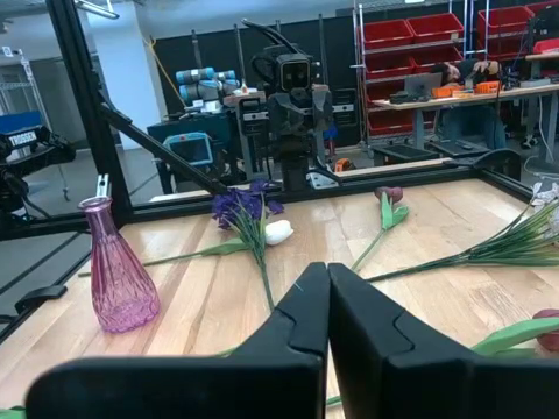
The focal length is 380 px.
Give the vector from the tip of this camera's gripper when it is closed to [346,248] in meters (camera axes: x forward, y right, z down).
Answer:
(0.422, 0.081, 0.036)

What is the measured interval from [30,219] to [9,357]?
1.590 feet

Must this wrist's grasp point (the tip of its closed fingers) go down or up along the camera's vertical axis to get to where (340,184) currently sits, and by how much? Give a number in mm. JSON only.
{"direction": "up", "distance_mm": 69}

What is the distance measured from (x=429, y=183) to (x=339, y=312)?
28.32 inches

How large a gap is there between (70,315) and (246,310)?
8.85 inches

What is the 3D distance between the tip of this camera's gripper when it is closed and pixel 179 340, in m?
0.327

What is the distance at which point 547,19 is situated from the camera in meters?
3.529

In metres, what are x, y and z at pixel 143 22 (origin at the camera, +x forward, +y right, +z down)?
(4.614, -1.648, -2.278)

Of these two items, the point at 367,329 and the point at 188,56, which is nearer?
the point at 367,329

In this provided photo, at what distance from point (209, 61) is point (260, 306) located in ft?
14.333

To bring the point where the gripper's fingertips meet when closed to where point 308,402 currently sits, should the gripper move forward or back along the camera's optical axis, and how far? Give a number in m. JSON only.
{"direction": "back", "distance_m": 0.074}

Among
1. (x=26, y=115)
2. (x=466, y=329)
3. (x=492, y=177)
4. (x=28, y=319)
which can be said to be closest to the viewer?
(x=466, y=329)

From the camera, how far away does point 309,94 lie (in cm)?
57.2

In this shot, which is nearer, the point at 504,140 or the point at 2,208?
the point at 2,208

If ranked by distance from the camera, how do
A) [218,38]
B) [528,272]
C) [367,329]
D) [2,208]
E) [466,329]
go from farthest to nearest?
1. [218,38]
2. [2,208]
3. [528,272]
4. [466,329]
5. [367,329]

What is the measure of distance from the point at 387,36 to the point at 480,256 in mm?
4074

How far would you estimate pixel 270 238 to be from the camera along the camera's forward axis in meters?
0.553

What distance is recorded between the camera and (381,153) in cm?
246.3

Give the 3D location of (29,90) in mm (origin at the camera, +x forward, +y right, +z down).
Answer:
(3812, -2493, -1193)

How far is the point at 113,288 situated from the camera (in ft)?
1.344

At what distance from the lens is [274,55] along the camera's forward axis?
61.0cm

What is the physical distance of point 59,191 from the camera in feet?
12.901

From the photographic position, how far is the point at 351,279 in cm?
9.0

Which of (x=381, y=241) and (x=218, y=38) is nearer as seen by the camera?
(x=381, y=241)

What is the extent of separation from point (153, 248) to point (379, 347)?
616 millimetres

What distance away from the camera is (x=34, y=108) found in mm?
3815

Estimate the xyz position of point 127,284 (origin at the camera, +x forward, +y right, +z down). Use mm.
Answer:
(417, -167, 83)
